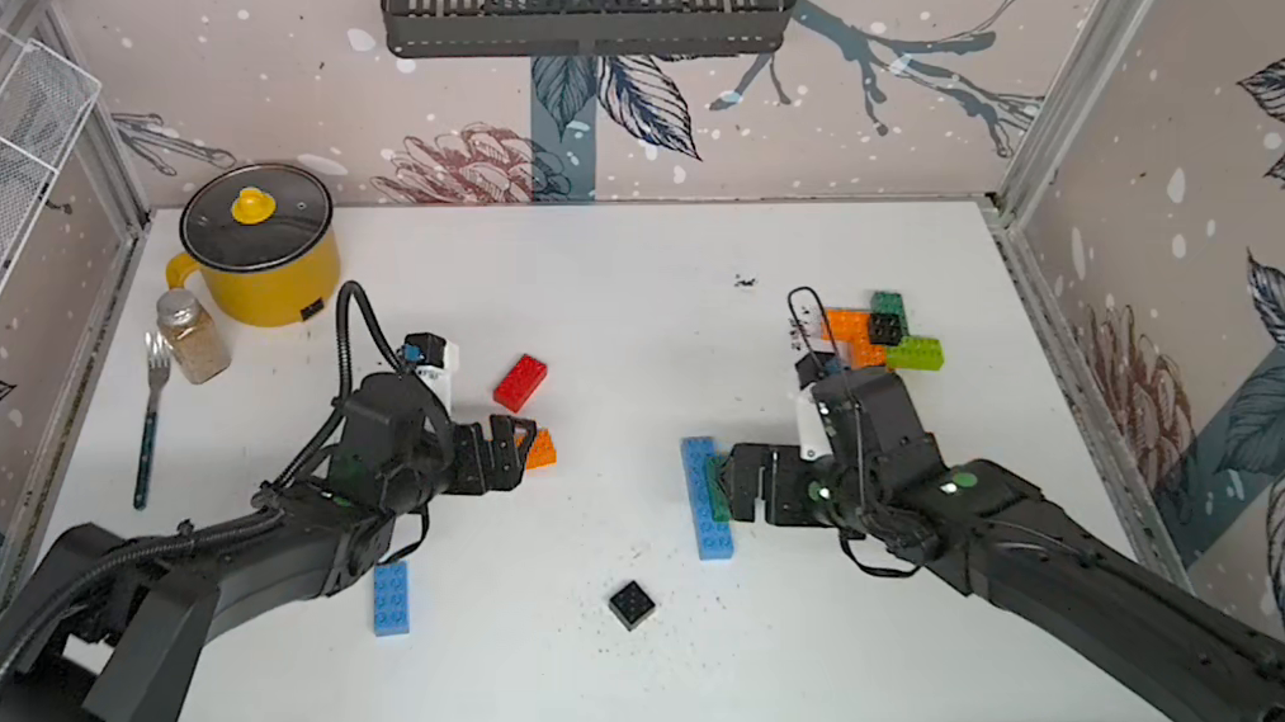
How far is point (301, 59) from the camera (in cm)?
109.9
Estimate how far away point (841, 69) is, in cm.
112.2
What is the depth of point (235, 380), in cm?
107.5
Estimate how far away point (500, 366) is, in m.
1.048
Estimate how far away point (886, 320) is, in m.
1.041
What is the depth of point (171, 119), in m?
1.173
